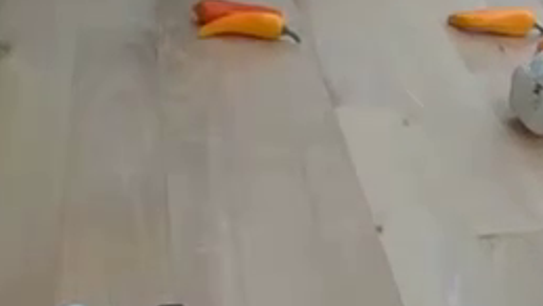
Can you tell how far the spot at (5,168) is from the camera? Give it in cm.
31.6 centimeters
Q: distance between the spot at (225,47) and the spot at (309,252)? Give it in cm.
16.7 centimeters
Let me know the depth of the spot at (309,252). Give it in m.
0.295 meters
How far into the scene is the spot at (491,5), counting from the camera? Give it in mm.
494 millimeters
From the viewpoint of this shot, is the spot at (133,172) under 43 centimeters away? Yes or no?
yes
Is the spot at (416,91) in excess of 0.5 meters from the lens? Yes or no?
no
